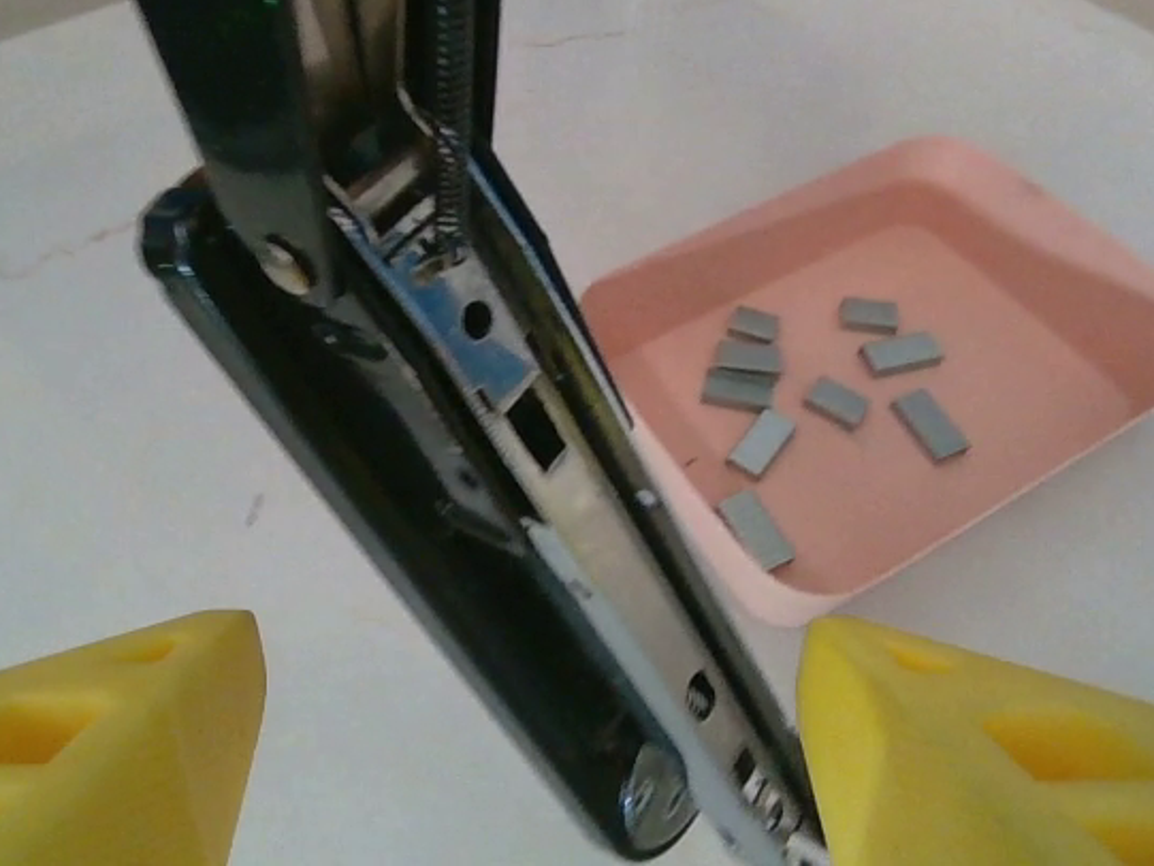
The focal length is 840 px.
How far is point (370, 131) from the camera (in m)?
0.072
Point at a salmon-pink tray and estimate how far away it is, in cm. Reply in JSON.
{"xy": [1065, 453], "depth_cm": 28.4}
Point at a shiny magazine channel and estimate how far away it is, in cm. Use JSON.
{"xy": [566, 483], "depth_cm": 9.4}
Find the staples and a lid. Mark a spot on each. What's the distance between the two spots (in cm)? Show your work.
Staples: pixel (830, 399), depth ≈ 29.7 cm
Lid: pixel (201, 11), depth ≈ 5.6 cm
Difference in the image plane ≈ 13.8 cm
Depth difference = 29.7 - 5.6 = 24.1 cm
Straight-line distance = √(difference in the image plane² + depth difference²) = √(13.8² + 24.1²) = 27.8 cm
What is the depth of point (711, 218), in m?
0.365
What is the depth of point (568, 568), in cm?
9.9
